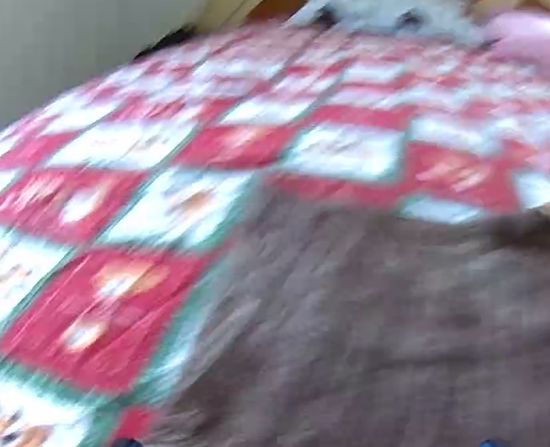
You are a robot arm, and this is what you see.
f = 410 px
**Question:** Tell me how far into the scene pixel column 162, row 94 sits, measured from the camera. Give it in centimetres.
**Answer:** 52.6 cm

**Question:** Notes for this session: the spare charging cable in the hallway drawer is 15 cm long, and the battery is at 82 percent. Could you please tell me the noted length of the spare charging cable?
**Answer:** The spare charging cable is noted as 15 cm long.

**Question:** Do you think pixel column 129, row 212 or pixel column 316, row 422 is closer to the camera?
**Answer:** pixel column 316, row 422

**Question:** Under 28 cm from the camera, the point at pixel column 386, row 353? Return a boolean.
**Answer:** true

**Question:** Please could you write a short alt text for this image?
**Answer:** Brown fabric lies on a bed with a colourful checked cover.

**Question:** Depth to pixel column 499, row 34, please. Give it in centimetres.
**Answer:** 104.7 cm

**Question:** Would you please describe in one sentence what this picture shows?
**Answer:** A blurry view of a bed with a red, white and green checked cover, a dark brown piece of fabric lying on it in front, and white and pink items at the far end.

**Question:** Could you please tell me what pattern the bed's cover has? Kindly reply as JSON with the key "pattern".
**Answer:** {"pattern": "checked patchwork"}

